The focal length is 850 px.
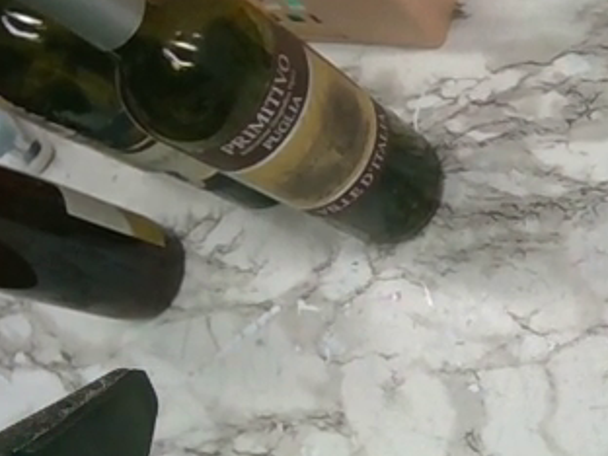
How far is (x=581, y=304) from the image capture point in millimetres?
434

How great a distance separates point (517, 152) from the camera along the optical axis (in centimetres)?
48.3

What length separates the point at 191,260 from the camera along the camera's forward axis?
612 mm

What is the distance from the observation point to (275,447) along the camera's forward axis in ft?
1.727

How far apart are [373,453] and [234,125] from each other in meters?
0.218

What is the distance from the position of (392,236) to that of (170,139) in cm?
16.4

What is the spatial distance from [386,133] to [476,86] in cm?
9.5

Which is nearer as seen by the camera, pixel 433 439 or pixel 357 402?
pixel 433 439

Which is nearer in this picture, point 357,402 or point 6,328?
point 357,402

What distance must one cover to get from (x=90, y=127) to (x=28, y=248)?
101 mm

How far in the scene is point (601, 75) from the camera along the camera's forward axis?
0.465 metres

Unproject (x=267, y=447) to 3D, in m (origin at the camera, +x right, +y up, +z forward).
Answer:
(-0.021, -0.137, 0.530)

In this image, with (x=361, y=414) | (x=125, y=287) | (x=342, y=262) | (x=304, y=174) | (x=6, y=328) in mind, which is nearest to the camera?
(x=304, y=174)

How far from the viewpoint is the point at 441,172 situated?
504 millimetres

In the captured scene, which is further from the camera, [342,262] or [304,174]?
[342,262]

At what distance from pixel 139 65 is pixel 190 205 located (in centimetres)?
27.2

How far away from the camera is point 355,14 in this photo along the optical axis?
528 millimetres

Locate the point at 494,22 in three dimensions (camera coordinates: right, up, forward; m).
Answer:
(0.118, 0.126, 0.516)

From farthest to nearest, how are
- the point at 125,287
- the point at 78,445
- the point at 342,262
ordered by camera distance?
the point at 125,287 → the point at 342,262 → the point at 78,445

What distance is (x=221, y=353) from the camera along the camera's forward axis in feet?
1.879

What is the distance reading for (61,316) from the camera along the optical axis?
676 millimetres

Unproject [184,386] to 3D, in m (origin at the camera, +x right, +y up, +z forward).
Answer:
(-0.078, -0.107, 0.583)

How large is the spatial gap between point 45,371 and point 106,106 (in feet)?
0.957
